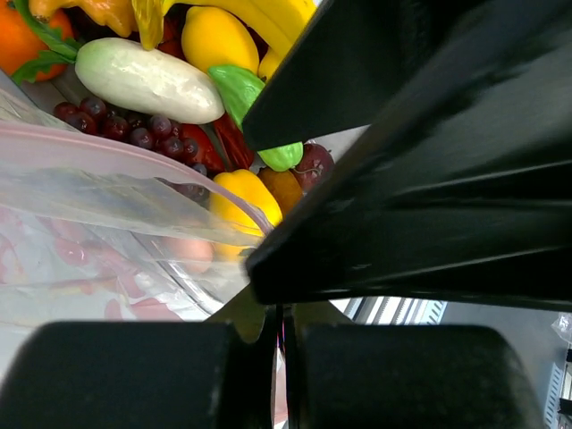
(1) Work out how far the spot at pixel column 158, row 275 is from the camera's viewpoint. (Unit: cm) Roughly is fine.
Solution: approx. 32 centimetres
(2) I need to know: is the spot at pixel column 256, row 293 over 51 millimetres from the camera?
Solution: yes
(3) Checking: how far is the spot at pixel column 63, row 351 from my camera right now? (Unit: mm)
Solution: approx. 31 millimetres
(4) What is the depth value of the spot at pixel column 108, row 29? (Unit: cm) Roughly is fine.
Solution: approx. 31 centimetres
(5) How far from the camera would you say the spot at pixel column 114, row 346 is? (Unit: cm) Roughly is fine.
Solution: approx. 3 centimetres
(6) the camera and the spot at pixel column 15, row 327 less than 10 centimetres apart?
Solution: no
